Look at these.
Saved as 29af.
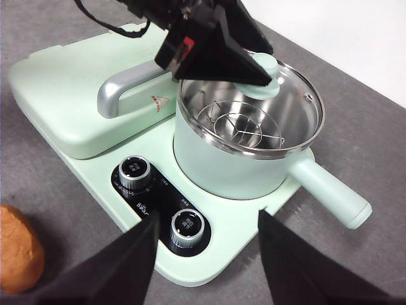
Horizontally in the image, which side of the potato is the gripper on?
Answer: Right
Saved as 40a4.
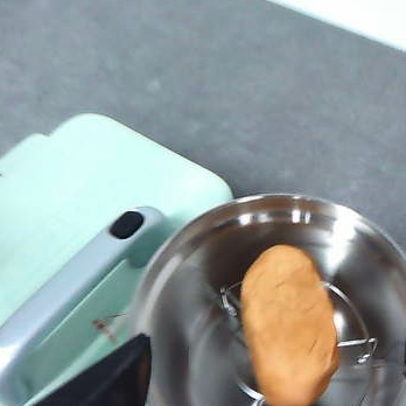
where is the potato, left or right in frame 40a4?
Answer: Right
